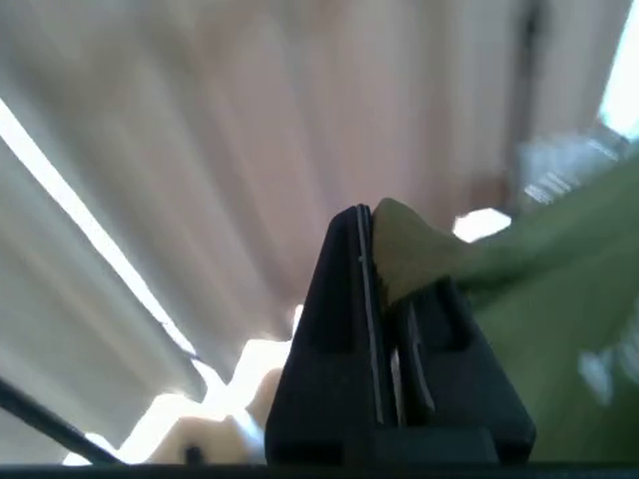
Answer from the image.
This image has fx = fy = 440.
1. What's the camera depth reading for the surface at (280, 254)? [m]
0.955 m.
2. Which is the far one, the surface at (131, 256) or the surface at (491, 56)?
The surface at (491, 56).
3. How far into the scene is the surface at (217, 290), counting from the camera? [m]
0.937 m.
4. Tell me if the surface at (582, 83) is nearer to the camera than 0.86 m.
No.
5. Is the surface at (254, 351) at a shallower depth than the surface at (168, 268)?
No.
